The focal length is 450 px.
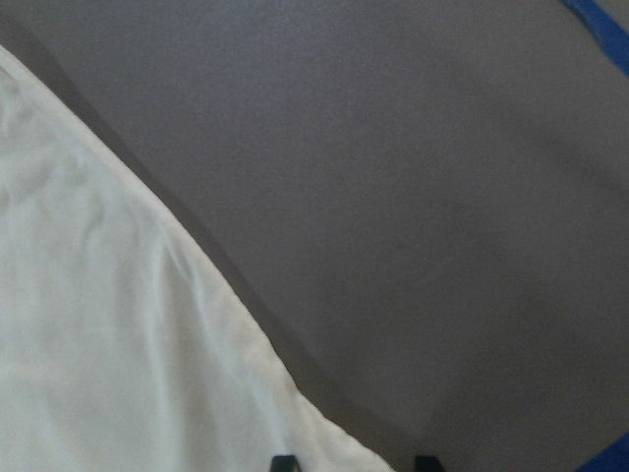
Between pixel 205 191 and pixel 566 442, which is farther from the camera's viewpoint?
pixel 205 191

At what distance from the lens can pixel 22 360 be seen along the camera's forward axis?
7.26 inches

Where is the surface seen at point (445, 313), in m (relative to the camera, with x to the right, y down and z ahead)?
(0.044, 0.027, 0.155)

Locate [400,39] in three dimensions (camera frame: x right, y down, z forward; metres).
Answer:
(0.031, -0.071, 0.166)

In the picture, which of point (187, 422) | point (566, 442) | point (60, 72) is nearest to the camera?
point (566, 442)

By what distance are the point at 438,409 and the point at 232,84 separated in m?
0.14

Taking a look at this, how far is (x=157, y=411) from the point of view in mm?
171

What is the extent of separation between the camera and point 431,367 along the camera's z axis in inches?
6.08

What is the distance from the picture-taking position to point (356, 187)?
6.47 inches

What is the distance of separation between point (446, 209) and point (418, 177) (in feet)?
0.05

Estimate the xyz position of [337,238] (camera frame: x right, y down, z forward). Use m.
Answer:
(0.008, 0.001, 0.164)

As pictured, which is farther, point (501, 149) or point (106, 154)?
point (106, 154)

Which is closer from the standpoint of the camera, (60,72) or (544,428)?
(544,428)

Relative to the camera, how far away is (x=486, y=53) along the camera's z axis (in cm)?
15.9

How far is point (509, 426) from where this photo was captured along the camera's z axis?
0.15 metres

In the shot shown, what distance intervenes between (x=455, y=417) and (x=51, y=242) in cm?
16.9

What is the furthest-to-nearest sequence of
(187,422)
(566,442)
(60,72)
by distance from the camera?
(60,72), (187,422), (566,442)

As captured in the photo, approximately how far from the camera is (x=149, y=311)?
175 millimetres

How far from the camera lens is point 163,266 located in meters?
0.18

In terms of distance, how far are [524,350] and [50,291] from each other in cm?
18.0

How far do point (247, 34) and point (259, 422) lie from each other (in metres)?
0.15

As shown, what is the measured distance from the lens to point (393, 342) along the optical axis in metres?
0.16

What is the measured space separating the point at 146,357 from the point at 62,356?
3.7 centimetres
